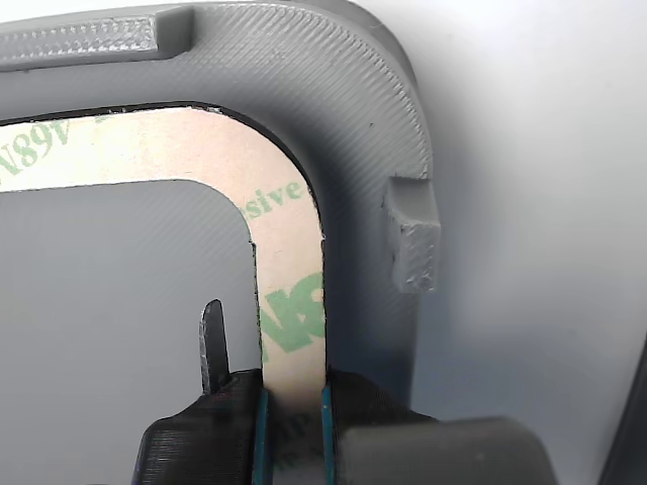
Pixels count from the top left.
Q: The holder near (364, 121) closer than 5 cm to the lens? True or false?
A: false
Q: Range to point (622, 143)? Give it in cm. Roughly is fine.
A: 17 cm
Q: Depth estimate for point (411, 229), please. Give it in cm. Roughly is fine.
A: 11 cm
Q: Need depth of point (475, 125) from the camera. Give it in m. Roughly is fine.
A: 0.17 m
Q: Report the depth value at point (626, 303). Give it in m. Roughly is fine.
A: 0.19 m
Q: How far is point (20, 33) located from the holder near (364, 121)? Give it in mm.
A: 63 mm
